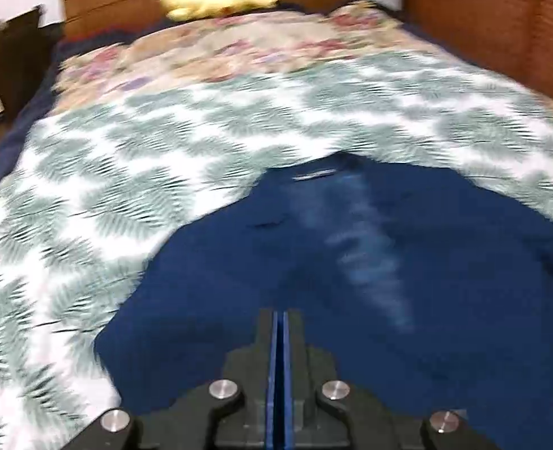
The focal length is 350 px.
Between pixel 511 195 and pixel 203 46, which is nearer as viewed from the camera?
pixel 511 195

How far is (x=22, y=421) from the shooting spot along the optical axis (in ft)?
0.777

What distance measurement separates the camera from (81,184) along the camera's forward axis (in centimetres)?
51.7

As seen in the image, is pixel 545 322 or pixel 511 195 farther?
pixel 511 195

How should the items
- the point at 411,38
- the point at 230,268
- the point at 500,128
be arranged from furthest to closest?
1. the point at 411,38
2. the point at 500,128
3. the point at 230,268

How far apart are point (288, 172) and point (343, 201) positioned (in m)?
0.095

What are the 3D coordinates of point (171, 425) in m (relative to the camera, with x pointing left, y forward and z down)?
(0.023, 0.064, 0.044)

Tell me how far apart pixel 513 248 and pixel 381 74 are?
0.571 meters

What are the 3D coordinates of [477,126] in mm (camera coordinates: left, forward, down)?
(-378, 557, -187)

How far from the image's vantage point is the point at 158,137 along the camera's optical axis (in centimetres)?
62.0

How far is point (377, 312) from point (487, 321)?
0.385 feet

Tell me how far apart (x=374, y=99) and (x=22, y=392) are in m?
0.752

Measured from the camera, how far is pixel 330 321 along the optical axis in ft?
1.028

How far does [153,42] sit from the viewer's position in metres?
1.131

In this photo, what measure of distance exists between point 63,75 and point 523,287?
143.7cm

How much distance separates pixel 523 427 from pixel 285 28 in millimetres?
1326

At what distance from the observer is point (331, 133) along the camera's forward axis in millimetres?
580

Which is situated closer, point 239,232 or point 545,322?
point 545,322

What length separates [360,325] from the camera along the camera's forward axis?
30.9cm

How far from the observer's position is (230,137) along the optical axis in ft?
1.962

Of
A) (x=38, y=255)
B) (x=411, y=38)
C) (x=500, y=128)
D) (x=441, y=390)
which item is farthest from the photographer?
(x=411, y=38)

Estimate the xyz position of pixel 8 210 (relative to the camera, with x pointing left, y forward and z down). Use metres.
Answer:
(0.484, 0.490, -0.029)

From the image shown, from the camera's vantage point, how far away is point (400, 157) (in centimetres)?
51.5
